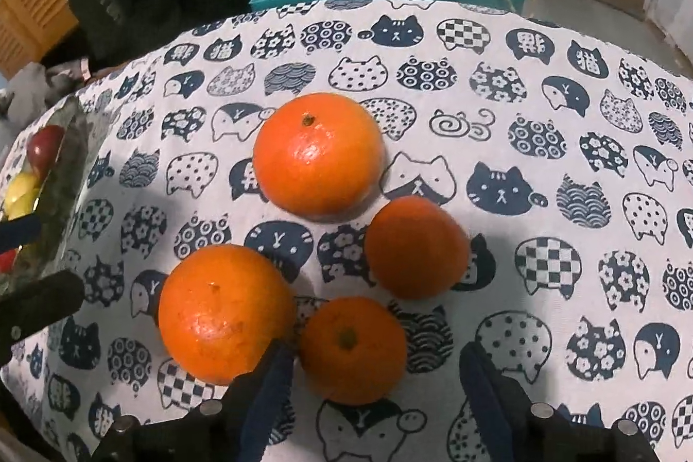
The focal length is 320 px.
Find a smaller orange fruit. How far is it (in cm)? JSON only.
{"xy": [351, 343], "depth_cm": 11.3}
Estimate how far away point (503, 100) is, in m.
0.179
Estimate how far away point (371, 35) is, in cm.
19.4
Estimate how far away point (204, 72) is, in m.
0.205
